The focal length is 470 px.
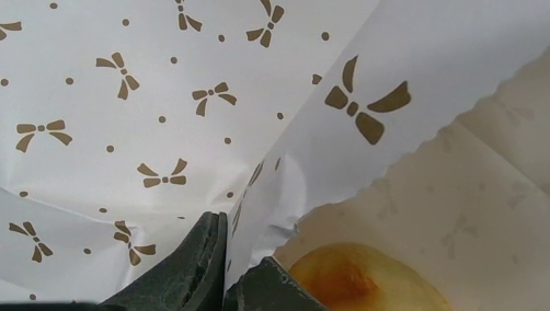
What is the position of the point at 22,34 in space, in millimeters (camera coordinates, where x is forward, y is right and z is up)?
(181, -101, 48)

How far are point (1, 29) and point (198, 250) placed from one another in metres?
0.137

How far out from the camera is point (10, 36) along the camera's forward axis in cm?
18.0

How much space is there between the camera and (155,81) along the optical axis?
19.6 cm

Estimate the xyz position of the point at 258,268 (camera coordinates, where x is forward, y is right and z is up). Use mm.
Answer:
(96, -4, -23)

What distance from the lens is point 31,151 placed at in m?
0.179

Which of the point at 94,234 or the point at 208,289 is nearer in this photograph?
the point at 208,289

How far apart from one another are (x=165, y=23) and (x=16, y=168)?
8.3 cm

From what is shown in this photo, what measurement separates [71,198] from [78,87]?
4.5 cm

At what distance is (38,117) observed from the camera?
181mm

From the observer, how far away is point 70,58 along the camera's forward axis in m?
0.187

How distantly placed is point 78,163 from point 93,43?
0.050 metres

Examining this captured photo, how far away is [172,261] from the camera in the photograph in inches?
3.92

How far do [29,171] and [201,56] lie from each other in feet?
0.271

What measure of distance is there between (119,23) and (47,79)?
3.7 cm

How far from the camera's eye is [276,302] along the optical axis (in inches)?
3.14

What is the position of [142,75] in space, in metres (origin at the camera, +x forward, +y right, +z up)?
(0.195, -0.056, 0.034)

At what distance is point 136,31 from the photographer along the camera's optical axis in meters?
0.194

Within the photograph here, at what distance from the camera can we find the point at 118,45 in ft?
0.632
